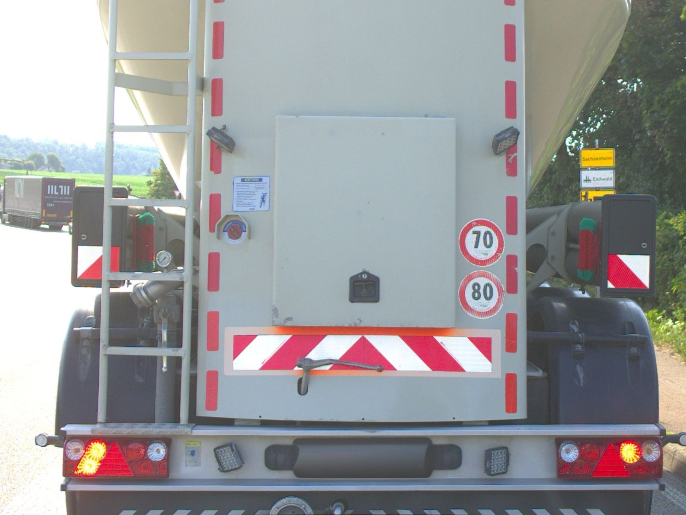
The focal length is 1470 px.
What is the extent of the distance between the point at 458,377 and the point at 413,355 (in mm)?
210

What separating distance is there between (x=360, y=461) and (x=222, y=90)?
5.36 ft

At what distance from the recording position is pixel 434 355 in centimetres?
585

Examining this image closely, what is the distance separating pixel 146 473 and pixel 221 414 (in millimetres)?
373

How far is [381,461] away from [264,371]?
1.93 ft

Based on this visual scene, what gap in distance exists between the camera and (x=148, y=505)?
585cm

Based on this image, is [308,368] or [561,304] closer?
[308,368]

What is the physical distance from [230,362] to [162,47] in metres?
1.37

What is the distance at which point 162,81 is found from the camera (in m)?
6.80

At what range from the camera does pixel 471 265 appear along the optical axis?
6.00 meters

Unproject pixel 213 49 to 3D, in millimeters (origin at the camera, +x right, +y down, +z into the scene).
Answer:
(-514, -820, 5851)

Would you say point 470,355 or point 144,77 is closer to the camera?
point 470,355

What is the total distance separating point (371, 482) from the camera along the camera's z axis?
19.3ft

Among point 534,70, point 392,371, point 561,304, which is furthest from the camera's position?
point 561,304

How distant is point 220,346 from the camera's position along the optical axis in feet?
19.5

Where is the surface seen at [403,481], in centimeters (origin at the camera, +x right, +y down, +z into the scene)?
(24, 89, 588)

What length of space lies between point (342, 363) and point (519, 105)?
1.30 metres

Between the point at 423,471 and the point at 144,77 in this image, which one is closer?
the point at 423,471

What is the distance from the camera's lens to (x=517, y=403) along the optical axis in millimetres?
5915

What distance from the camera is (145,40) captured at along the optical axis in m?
6.55

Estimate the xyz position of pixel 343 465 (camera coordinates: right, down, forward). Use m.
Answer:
(0.00, 0.84, 5.97)

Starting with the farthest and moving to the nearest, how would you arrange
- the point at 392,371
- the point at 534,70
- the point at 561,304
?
1. the point at 561,304
2. the point at 534,70
3. the point at 392,371

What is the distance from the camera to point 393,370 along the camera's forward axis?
5.87m
